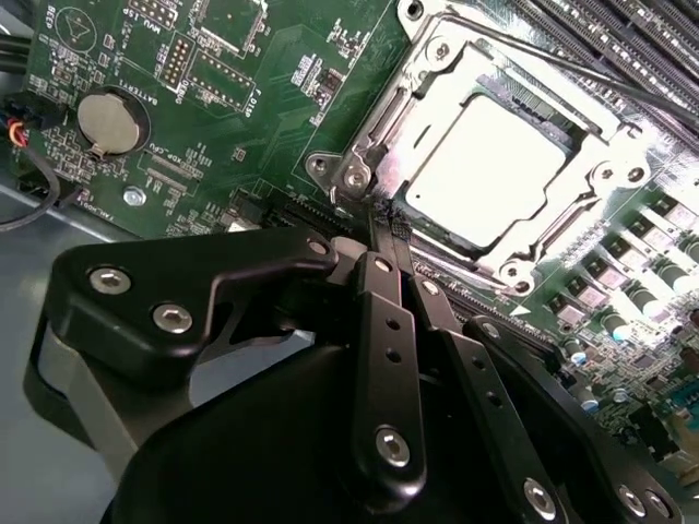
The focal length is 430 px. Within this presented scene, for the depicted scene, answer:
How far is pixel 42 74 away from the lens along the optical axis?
138 millimetres

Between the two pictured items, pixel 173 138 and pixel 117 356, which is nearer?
pixel 117 356

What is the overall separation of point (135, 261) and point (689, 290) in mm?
200

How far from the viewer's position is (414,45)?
0.413ft

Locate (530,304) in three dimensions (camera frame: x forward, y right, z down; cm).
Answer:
(17.8, 7.5, 1.8)

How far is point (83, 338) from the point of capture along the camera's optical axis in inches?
2.67

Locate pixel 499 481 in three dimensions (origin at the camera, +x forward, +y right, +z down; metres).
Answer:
(0.066, 0.023, 0.034)

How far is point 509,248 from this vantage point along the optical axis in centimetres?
15.7

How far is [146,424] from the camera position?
64 mm

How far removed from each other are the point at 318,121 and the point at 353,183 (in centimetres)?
2.3

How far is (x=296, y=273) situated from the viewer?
0.103 metres

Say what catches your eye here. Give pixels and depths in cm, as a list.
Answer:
- thin lever rod (568, 66): 13.0 cm
- round coin battery (110, 121): 13.9 cm
- cpu cover (497, 147): 13.8 cm

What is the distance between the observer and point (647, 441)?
0.199 m

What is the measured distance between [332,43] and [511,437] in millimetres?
116

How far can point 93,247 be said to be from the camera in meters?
0.076

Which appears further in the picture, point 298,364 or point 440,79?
point 440,79

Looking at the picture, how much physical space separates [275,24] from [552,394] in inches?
4.98
